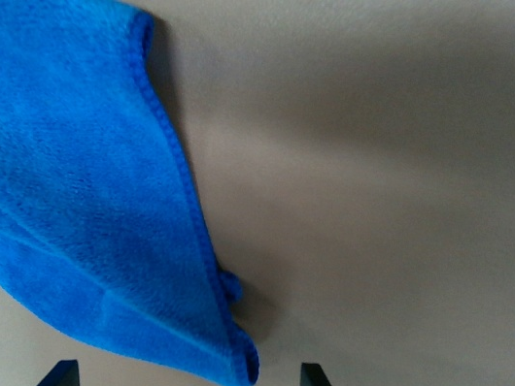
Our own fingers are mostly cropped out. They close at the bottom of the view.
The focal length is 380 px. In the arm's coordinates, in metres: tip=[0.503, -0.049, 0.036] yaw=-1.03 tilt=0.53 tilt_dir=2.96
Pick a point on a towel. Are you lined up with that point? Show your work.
Towel: at (46, 167)
Spot straight below the gripper: (202, 353)
Offset right in the image ≈ -0.083 m
Offset up in the image ≈ 0.075 m
Image right, in the arm's axes = (cos(yaw), sin(yaw)) = (cos(-1.03), sin(-1.03)) = (0.515, -0.857)
Image up, in the arm's axes = (-sin(yaw), cos(yaw)) = (0.857, 0.515)
Move = offset right × image right + offset up × image up = -0.083 × (0.515, -0.857) + 0.075 × (0.857, 0.515) = (0.022, 0.110) m
Target = tip + move = (0.503, -0.049) + (0.022, 0.110) = (0.525, 0.061) m
Length of the move = √(0.022² + 0.110²) = 0.112 m
Lined up (within 0.02 m)? 0.112 ≥ 0.02, so no
